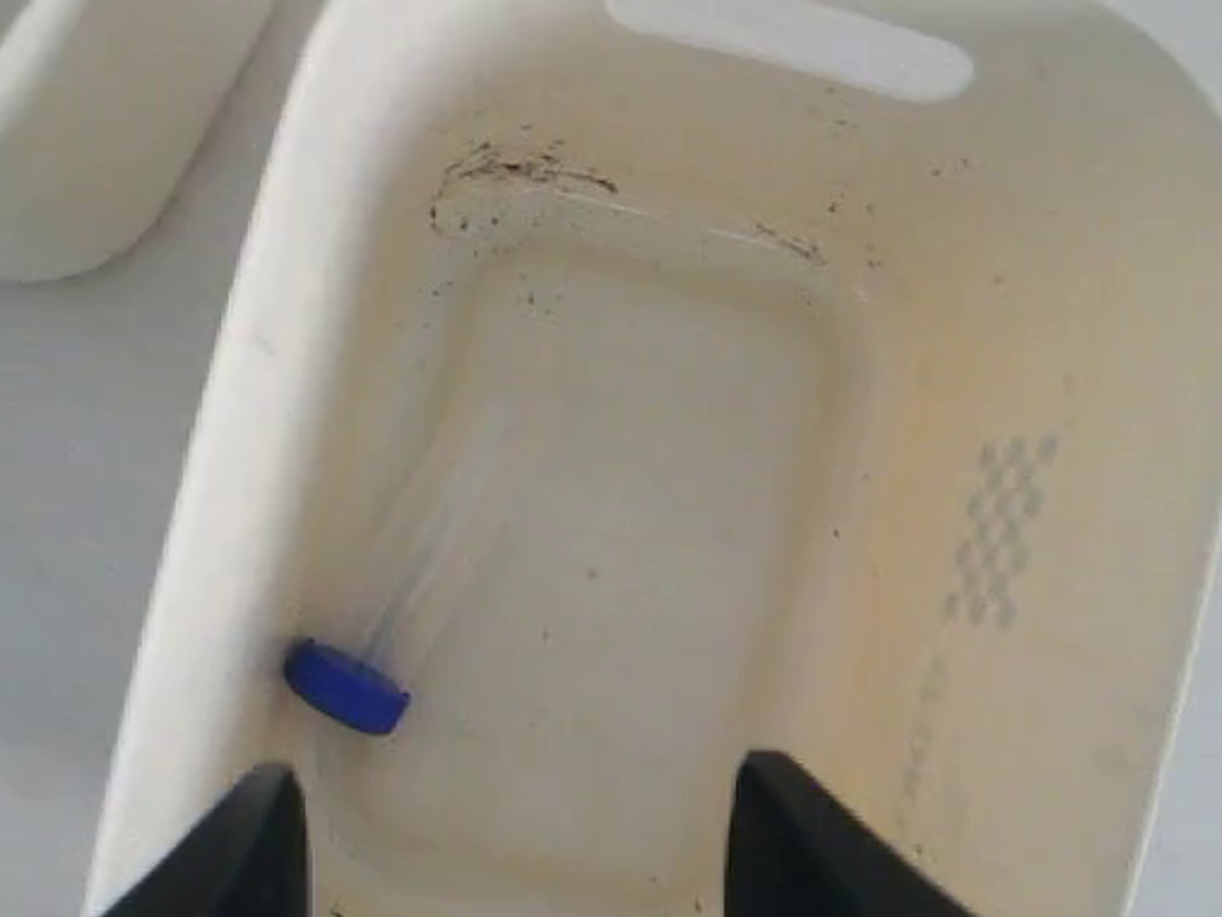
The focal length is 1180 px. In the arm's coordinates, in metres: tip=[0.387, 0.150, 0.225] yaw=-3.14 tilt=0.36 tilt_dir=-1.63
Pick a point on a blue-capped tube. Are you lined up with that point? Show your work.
Blue-capped tube: pixel (386, 614)
Spot straight below the gripper: (484, 639)
Offset right in the picture ≈ -0.029 m
Offset up in the picture ≈ 0.007 m
Picture right, in the arm's axes = (cos(yaw), sin(yaw)) = (cos(-3.14), sin(-3.14)) = (-1.000, -0.002)
Picture up, in the arm's axes = (-sin(yaw), cos(yaw)) = (0.002, -1.000)
Move = offset right * picture right + offset up * picture up = -0.029 * (-1.000, -0.002) + 0.007 * (0.002, -1.000) = (0.029, -0.007) m
Target = tip + move = (0.387, 0.150) + (0.029, -0.007) = (0.416, 0.143) m
Length of the move = sqrt(0.029^2 + (-0.007)^2) = 0.030 m
Lined up (within 0.02 m)? 0.030 >= 0.02, so no
